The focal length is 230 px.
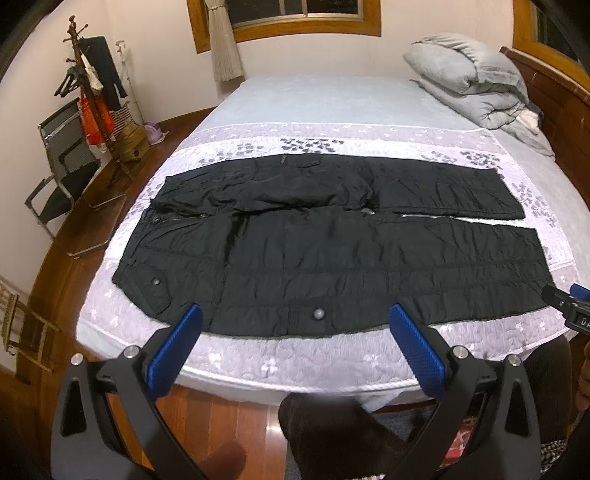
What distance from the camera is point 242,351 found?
0.938ft

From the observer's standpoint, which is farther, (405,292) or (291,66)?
(291,66)

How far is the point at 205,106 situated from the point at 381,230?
8.003 feet

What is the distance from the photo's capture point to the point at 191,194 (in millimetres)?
445

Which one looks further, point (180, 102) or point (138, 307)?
point (180, 102)

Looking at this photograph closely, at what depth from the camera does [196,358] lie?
0.280m

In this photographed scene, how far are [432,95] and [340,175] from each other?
46.62 inches

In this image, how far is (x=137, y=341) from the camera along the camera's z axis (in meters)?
0.291

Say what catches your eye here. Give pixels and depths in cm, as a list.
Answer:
- lilac stitched bedcover (295, 355): 28.1 cm
- black quilted matt cloth pants (332, 266): 34.0 cm

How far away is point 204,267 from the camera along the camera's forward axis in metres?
0.344

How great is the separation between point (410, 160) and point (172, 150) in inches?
81.96

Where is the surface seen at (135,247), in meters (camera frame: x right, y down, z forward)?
(-0.326, 0.008, 0.373)

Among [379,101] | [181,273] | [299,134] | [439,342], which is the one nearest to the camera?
[439,342]

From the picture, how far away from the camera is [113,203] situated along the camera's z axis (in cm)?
141.1

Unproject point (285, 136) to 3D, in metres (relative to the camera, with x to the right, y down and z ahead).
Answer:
(-0.038, -0.342, 0.668)

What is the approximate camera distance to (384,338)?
278mm

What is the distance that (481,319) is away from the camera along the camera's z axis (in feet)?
0.875

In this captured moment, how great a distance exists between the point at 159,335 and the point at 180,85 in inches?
103.71
